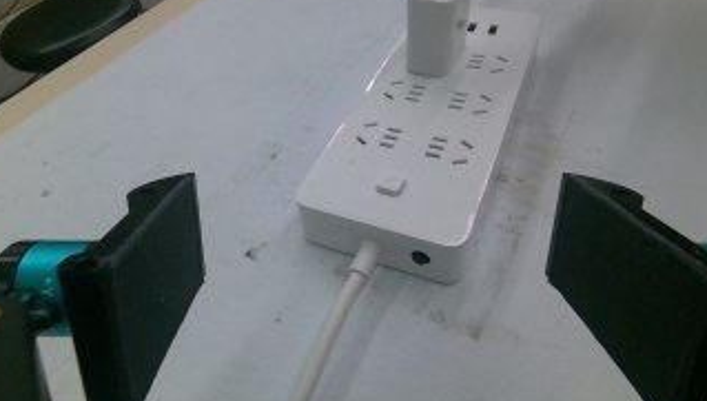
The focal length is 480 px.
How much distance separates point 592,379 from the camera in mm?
196

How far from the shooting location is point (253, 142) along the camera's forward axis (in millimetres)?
317

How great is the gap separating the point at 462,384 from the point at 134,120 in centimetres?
28.7

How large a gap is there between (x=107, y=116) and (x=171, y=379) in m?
0.230

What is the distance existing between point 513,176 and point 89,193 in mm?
258

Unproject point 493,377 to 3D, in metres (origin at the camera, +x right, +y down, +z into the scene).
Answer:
(0.057, 0.073, 0.199)

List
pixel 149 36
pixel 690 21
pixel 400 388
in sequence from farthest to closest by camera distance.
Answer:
pixel 149 36
pixel 690 21
pixel 400 388

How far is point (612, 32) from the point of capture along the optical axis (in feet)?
1.212

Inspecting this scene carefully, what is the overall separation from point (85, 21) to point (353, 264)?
1.095 m

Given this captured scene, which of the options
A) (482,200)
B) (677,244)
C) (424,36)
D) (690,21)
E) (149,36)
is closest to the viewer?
(677,244)

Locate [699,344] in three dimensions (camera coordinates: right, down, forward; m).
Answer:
(0.049, 0.020, 0.070)

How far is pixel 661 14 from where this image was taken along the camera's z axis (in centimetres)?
38.1

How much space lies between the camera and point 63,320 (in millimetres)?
74

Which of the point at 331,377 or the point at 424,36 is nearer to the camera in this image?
the point at 331,377

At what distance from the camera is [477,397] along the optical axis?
0.194 meters

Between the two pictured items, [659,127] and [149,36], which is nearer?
[659,127]

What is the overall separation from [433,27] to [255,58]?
0.172 meters

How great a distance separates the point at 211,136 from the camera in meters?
0.326

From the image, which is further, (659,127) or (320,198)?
(659,127)

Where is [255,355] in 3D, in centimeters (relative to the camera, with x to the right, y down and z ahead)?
(-4.4, 7.0, 21.4)

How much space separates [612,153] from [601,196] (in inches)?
8.55

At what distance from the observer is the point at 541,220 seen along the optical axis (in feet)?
0.830

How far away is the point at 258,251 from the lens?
255 millimetres
